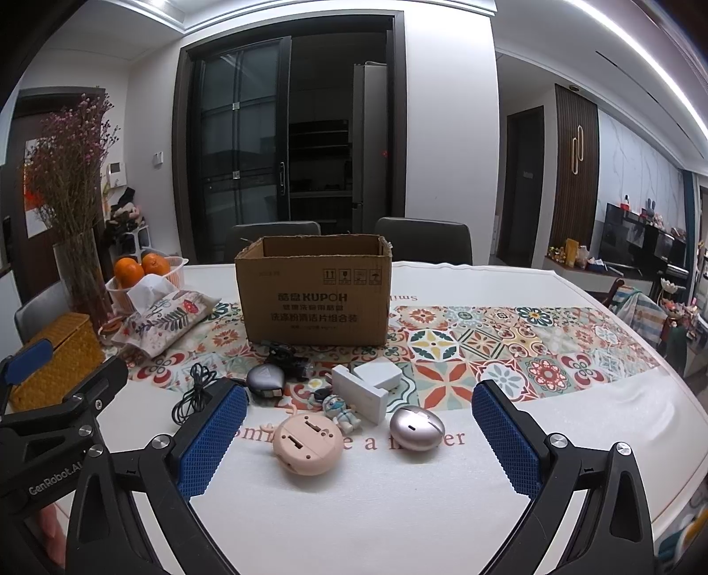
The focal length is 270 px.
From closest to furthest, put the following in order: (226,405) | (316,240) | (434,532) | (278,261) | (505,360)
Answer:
(226,405) < (434,532) < (278,261) < (505,360) < (316,240)

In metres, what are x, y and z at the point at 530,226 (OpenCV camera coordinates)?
(2.054, -0.930, 2.684)

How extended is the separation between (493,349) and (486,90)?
5.420 feet

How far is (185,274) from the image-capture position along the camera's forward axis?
764 millimetres

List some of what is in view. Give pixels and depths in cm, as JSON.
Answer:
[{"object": "white block", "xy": [369, 389], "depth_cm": 28.5}, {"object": "silver egg-shaped case", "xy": [416, 427], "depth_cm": 25.7}, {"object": "patterned runner", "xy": [508, 345], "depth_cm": 42.8}]

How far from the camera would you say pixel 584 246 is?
2205 millimetres

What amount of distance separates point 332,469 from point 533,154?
139.22 inches

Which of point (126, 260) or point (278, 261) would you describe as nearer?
point (278, 261)

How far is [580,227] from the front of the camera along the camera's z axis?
214.2 centimetres

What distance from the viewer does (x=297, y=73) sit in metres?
2.550

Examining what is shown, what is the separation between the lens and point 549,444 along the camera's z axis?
2.37 inches

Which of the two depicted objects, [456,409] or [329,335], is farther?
[329,335]

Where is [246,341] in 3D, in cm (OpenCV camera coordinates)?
(-19.3, 6.3, 44.1)

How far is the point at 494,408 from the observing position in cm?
8.6

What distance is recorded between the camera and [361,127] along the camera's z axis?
150.5 centimetres

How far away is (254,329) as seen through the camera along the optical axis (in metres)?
0.414

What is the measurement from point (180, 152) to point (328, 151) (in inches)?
85.24

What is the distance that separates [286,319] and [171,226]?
1.789 meters
